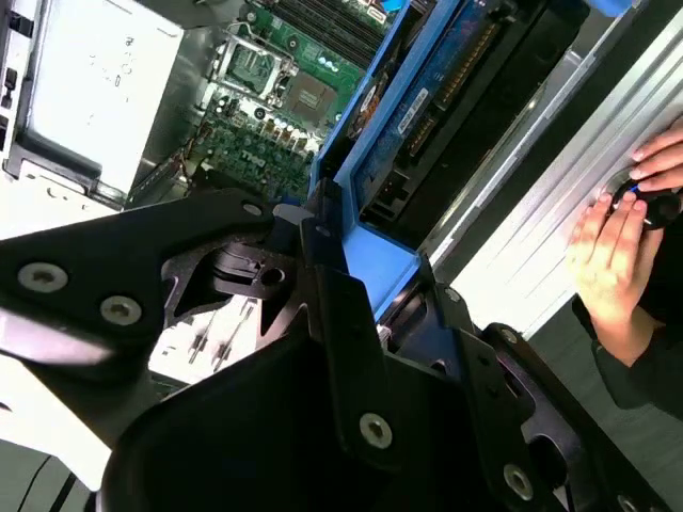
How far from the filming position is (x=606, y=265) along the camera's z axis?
487mm

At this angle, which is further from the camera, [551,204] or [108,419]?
[551,204]

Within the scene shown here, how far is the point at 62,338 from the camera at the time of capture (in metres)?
0.061

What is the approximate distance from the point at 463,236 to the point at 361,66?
0.199 metres

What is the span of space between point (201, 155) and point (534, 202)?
389mm

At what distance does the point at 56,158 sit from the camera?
30.3 cm

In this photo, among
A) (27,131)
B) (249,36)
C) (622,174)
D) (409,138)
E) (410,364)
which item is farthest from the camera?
(622,174)

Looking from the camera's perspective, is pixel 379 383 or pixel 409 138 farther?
pixel 409 138

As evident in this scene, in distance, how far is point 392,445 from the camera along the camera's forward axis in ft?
0.215

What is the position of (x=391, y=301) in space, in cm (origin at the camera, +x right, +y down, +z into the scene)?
(1.7, 1.6, 14.2)

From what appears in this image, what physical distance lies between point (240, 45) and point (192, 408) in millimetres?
404

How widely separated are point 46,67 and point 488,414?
1.093 ft

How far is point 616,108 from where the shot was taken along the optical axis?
45.2 cm

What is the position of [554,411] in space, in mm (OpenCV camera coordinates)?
(52, 38, 102)

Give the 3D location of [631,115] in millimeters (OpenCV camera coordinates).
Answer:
(318, -151, 456)

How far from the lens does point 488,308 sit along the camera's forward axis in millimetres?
586

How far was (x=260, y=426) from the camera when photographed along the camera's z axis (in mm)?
66

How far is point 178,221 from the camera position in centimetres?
9.2

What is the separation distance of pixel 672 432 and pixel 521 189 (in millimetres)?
2344

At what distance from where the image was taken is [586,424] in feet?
0.327

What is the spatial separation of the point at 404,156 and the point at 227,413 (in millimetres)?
97

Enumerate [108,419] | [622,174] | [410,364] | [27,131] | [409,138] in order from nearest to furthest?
[108,419]
[410,364]
[409,138]
[27,131]
[622,174]

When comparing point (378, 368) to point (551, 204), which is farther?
point (551, 204)
